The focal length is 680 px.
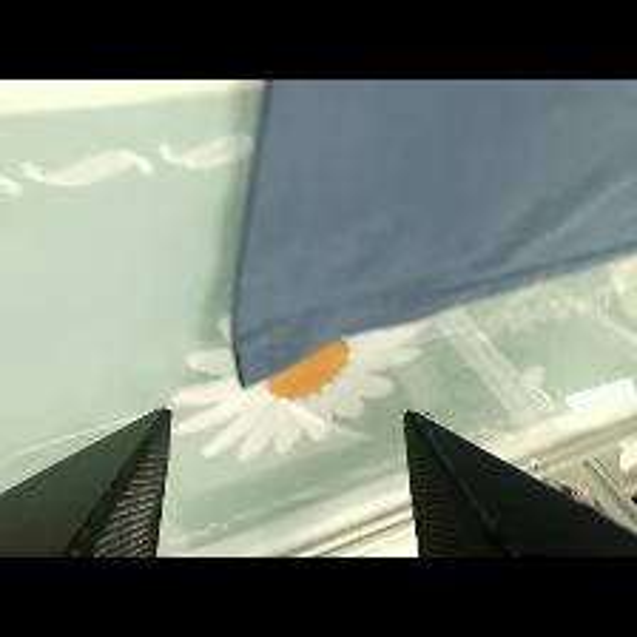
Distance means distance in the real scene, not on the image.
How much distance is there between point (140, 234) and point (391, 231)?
0.315ft

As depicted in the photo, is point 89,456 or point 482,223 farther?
point 482,223

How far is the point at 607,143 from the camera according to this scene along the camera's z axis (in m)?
0.276

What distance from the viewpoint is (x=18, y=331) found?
214mm

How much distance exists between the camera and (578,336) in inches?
15.34

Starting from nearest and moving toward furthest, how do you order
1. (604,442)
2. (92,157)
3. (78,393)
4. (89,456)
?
(89,456)
(92,157)
(78,393)
(604,442)

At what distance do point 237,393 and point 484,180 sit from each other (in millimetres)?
130

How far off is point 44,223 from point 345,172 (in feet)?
0.318

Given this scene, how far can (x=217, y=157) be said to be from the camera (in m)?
0.203

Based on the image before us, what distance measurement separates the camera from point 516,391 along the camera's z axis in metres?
0.405

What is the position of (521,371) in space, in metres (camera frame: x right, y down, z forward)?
(0.128, 0.024, 0.389)

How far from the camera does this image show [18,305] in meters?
0.207

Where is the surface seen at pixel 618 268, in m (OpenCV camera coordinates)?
(0.167, -0.032, 0.354)

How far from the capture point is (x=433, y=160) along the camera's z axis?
9.52 inches

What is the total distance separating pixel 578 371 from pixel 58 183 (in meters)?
0.345

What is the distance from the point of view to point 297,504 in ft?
1.263

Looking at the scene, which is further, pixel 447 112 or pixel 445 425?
pixel 445 425

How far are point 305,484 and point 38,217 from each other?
9.02 inches

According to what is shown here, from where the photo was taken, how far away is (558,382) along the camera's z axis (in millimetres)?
423

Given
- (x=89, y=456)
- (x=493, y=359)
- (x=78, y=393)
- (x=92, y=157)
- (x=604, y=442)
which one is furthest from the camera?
(x=604, y=442)

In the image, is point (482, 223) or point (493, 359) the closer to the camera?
point (482, 223)

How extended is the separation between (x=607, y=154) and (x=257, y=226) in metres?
0.156

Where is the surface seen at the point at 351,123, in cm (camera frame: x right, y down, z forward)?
(1.7, -6.5, 21.6)
